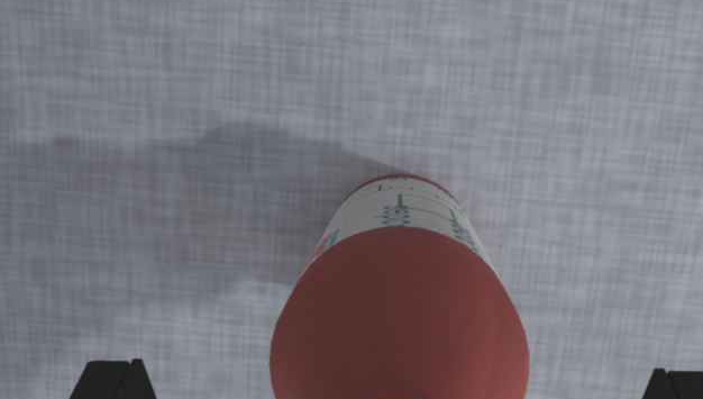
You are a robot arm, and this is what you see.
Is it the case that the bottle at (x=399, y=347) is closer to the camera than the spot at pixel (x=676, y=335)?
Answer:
yes
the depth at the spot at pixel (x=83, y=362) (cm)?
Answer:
31.7 centimeters
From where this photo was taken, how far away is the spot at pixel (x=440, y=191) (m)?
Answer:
0.264 meters
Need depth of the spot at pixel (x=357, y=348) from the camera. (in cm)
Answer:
13.2 centimeters
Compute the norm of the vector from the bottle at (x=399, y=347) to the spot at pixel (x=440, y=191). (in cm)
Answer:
14.2 centimeters
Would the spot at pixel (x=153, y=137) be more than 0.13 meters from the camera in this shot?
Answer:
yes
